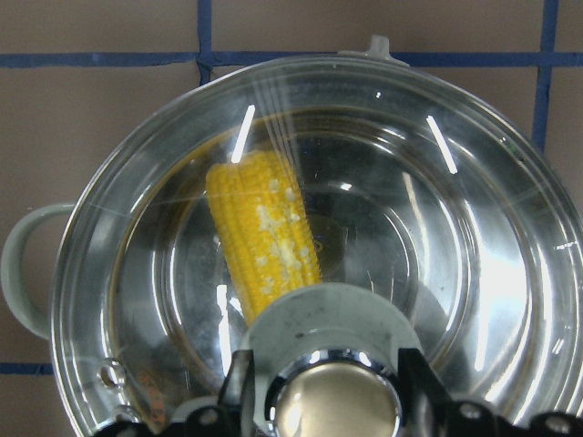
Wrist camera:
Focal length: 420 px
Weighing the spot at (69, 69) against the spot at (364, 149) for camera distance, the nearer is the spot at (364, 149).
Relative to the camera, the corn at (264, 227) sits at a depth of 0.223 metres.
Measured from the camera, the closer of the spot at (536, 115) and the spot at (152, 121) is the spot at (152, 121).
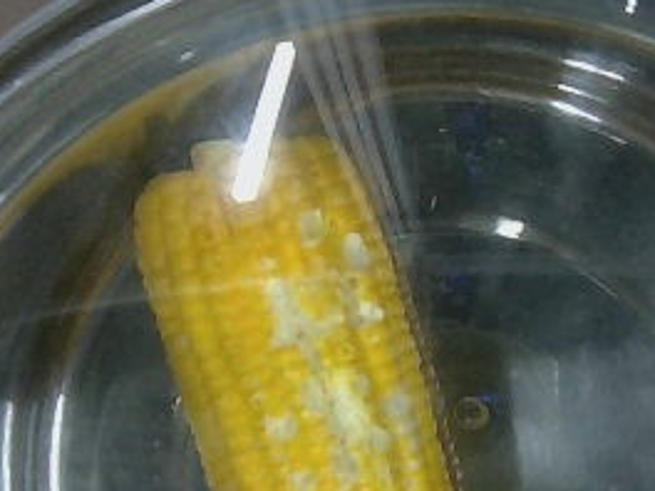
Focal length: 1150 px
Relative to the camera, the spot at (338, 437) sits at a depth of 0.231 metres.
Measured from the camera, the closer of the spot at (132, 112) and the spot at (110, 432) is the spot at (132, 112).
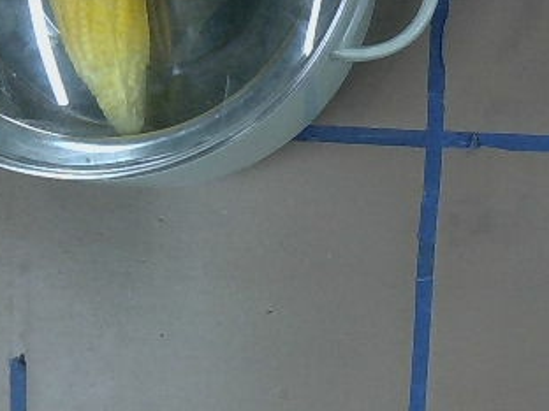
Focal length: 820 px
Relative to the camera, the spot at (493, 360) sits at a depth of 0.484 metres.
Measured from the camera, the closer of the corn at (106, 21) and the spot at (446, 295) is the corn at (106, 21).
